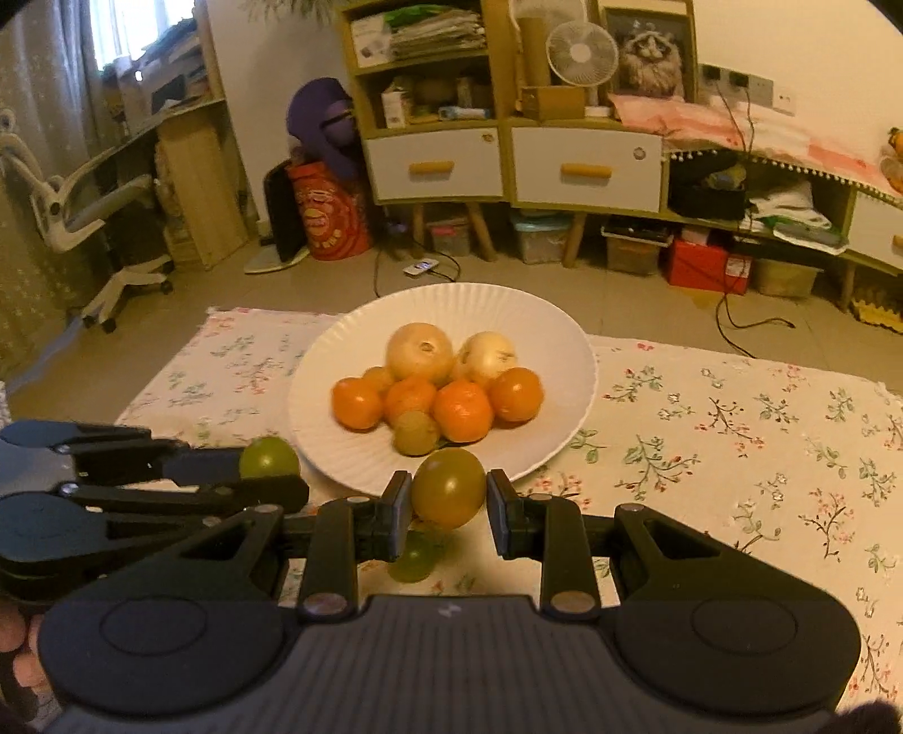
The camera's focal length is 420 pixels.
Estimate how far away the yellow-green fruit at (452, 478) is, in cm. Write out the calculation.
Physical size ≈ 2.9 cm
Endpoints: (434, 526), (464, 449)
Size in the image = √((464 - 434)² + (526 - 449)²) = 83 px
Distance = focal length × physical size / size in the image = 420 × 2.9 / 83 = 14.7 cm
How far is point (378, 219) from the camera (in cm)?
134.8
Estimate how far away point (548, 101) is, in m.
0.782
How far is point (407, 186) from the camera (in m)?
1.044
